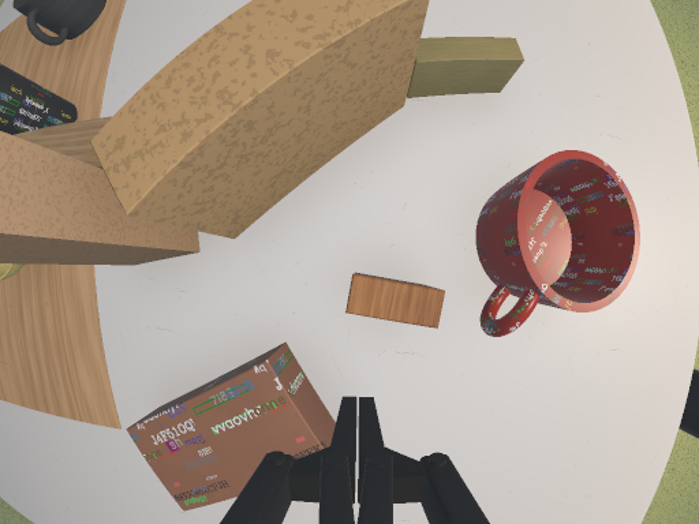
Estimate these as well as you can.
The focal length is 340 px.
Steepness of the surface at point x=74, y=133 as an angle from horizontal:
0 deg
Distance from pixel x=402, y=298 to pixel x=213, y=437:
142 millimetres
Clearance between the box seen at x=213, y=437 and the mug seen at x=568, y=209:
113 millimetres
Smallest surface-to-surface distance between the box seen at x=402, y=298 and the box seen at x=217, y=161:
70 millimetres
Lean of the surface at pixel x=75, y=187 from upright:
0 deg
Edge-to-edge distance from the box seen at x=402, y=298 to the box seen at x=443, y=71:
129 millimetres
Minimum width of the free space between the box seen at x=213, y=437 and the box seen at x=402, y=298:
52 millimetres
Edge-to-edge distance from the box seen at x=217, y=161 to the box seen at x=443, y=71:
6 millimetres
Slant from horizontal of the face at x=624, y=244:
90 deg
